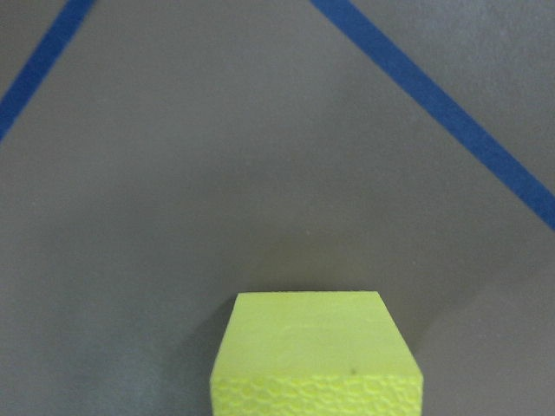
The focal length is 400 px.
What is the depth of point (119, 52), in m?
0.167
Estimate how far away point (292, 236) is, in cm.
17.6
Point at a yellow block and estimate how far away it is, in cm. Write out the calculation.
Pixel: (301, 353)
Edges: (218, 353), (410, 353)
Span in the image = 410 − 218 = 192 px
True span ≈ 5.8 cm
Distance from the camera = focal length × true span / span in the image = 400 × 5.8 / 192 = 12.1 cm
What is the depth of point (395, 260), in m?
0.175
